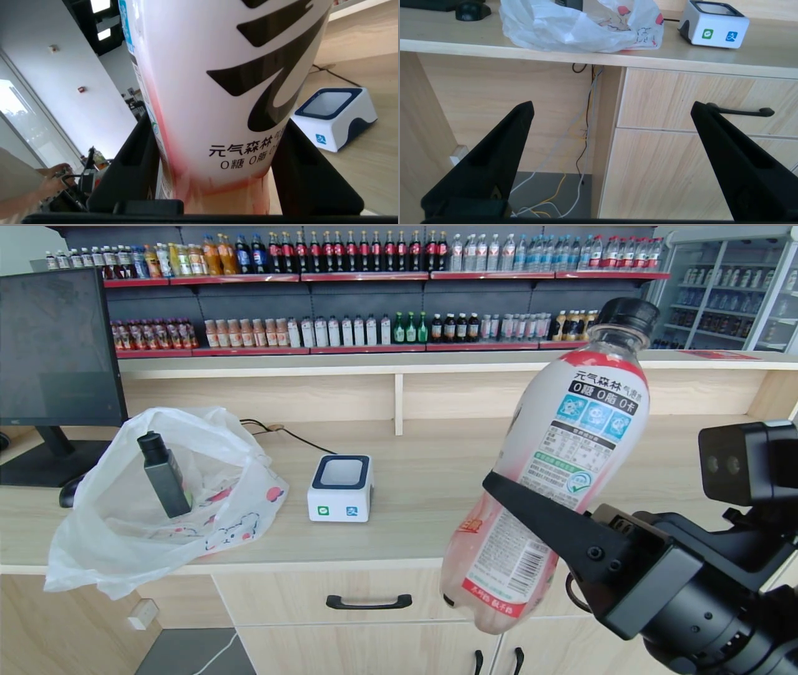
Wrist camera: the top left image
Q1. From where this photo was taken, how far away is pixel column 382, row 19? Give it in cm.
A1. Close to 53.4 centimetres.

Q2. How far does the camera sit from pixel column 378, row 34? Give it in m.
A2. 0.562 metres.

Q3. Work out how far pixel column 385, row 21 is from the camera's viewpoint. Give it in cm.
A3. It's roughly 53.2 centimetres from the lens.

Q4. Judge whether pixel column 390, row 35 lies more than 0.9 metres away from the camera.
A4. no

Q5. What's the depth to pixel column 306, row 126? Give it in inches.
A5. About 15.4 inches.

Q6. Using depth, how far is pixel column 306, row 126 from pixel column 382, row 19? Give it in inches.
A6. Best guess: 16.4 inches.

